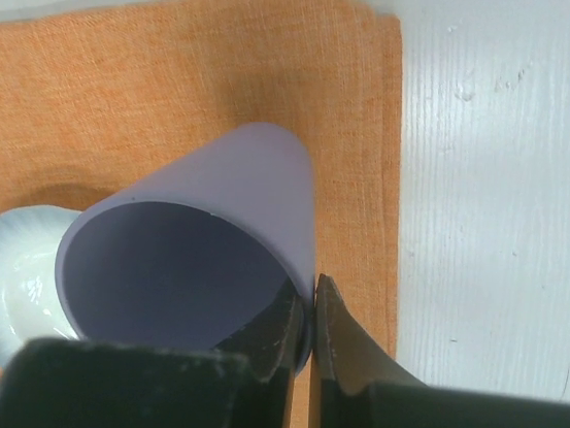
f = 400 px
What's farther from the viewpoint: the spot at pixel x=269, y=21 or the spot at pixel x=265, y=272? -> The spot at pixel x=269, y=21.
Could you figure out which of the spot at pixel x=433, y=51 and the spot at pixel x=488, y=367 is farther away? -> The spot at pixel x=488, y=367.
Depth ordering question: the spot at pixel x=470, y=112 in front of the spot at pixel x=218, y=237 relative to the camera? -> No.
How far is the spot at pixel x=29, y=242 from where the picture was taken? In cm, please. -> About 27.7 cm.
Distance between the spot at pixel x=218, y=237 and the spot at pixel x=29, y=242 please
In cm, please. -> About 16.9 cm.
